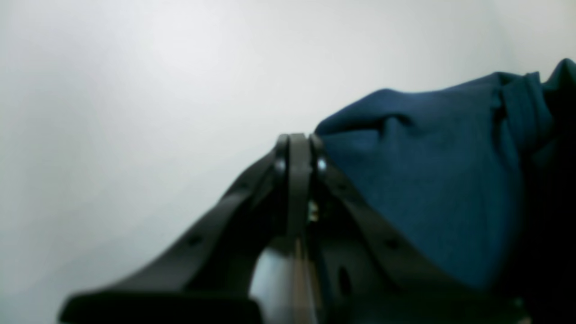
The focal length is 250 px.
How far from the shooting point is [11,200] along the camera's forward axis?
0.271 ft

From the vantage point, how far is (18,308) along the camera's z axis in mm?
82

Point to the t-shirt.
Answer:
(428, 189)
